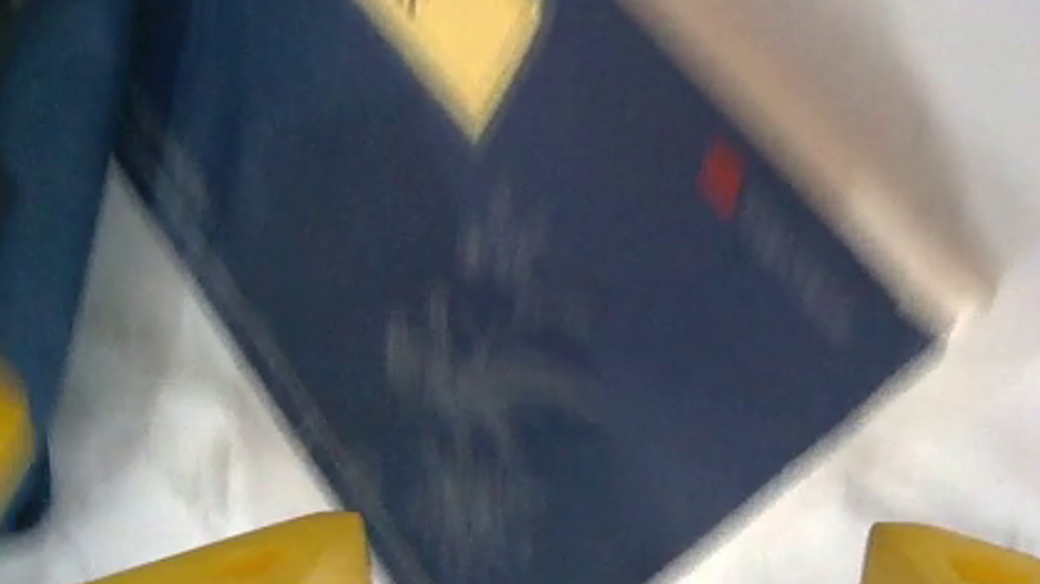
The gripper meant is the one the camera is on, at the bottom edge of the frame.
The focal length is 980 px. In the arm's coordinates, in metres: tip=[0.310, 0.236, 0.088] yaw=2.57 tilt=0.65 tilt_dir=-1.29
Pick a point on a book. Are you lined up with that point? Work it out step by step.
Book: pixel (488, 334)
Going straight down, the gripper lands at: (807, 437)
Error right in the picture ≈ -0.063 m
Error up in the picture ≈ 0.008 m
Picture right, in the arm's axes = (cos(yaw), sin(yaw)) = (cos(2.57), sin(2.57)) = (-0.841, 0.541)
Picture up, in the arm's axes = (-sin(yaw), cos(yaw)) = (-0.541, -0.841)
Move = error right × picture right + error up × picture up = -0.063 × (-0.841, 0.541) + 0.008 × (-0.541, -0.841) = (0.049, -0.041) m
Goal = tip + move = (0.310, 0.236) + (0.049, -0.041) = (0.359, 0.195) m
Distance to move = √(0.049² + (-0.041)²) = 0.064 m
Lined up (within 0.02 m)? 0.064 ≥ 0.02, so no
